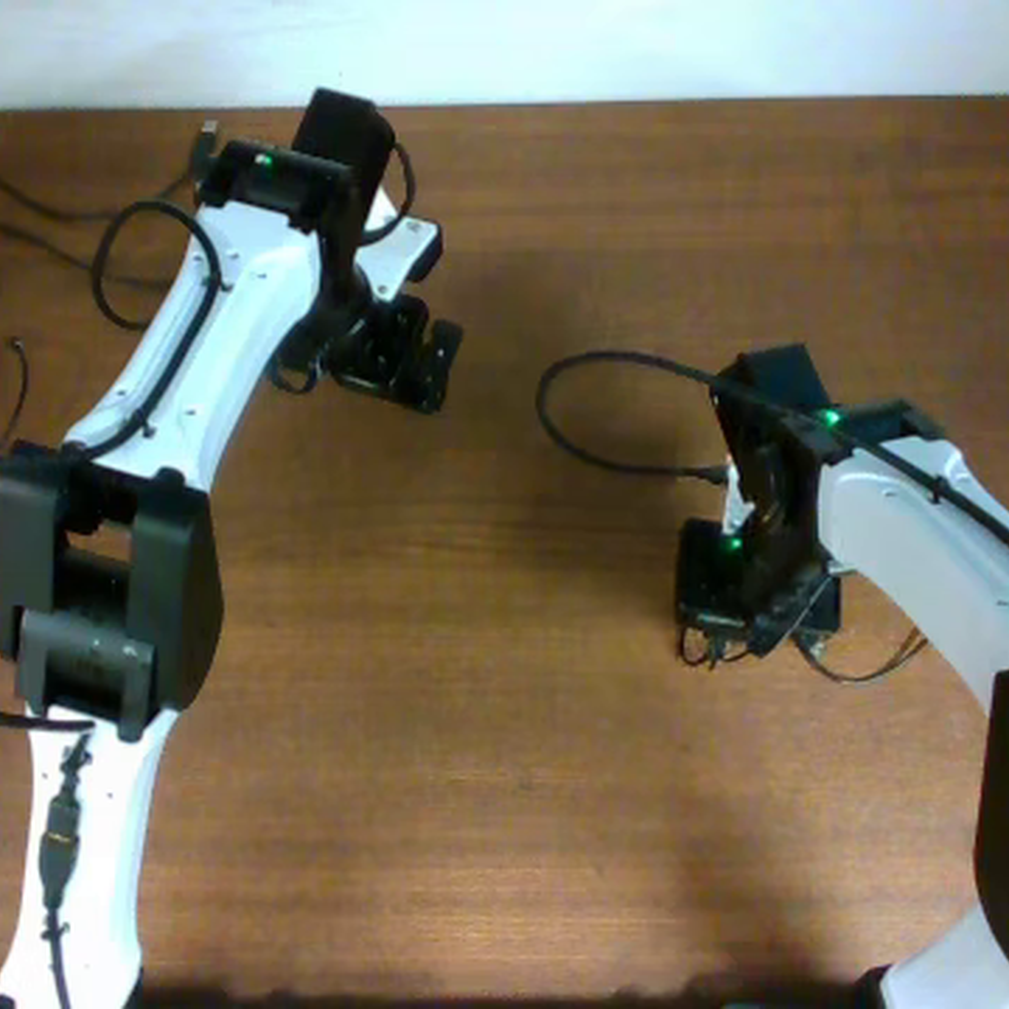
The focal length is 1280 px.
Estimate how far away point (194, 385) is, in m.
0.590
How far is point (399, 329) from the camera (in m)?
0.834
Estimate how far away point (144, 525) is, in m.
0.545
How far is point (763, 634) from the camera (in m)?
0.813
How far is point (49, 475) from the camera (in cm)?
55.3
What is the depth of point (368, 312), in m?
0.808
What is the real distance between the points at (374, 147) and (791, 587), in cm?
36.2
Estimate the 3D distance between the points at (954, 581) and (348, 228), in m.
0.353
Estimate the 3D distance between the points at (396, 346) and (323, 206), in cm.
18.3
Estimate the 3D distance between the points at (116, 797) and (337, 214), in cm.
31.9
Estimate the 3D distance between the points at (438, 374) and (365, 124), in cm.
16.8
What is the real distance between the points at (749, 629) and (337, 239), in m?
0.351
